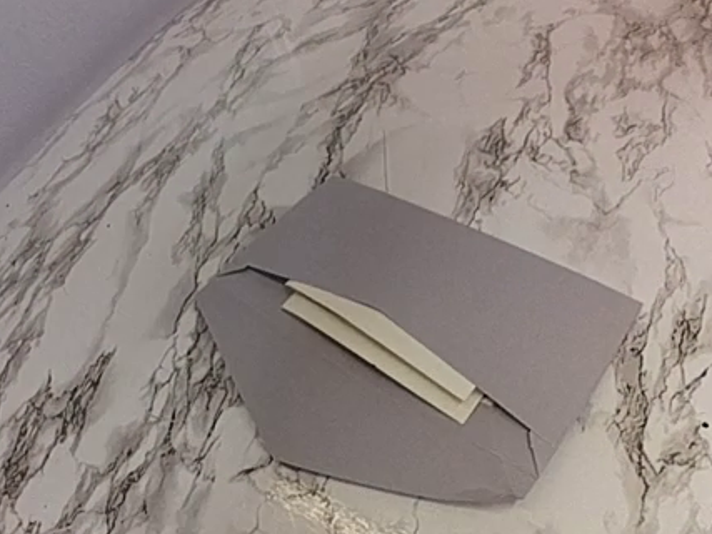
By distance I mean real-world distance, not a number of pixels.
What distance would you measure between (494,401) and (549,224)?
118 mm

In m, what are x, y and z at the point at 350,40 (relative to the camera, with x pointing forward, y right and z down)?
(0.499, -0.005, -0.211)

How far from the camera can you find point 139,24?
673 mm

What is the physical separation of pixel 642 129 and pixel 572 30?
14.2cm

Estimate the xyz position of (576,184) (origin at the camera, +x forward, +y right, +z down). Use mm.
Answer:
(324, 134, -51)

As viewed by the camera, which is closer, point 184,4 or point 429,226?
point 429,226

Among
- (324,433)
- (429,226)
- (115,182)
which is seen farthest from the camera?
(115,182)

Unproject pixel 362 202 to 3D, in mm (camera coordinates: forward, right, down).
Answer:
(359, 4, -41)

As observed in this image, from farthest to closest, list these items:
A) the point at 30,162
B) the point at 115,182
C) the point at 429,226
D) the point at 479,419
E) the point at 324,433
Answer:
the point at 30,162 > the point at 115,182 > the point at 429,226 > the point at 324,433 > the point at 479,419

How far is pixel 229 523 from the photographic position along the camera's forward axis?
9.90 inches

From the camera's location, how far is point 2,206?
51.2 cm

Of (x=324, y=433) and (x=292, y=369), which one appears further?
(x=292, y=369)

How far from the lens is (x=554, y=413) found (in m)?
0.235

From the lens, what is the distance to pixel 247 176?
0.411 metres

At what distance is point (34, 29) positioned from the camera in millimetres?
549

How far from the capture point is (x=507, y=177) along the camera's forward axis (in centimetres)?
34.2

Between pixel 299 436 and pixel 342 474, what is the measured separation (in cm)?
3.1

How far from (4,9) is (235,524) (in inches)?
23.53

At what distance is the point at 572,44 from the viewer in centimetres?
41.4

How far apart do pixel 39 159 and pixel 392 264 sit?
1.460 feet

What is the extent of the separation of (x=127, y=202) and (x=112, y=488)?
9.50 inches

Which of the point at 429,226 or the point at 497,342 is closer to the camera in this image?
the point at 497,342

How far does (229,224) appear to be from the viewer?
1.258ft
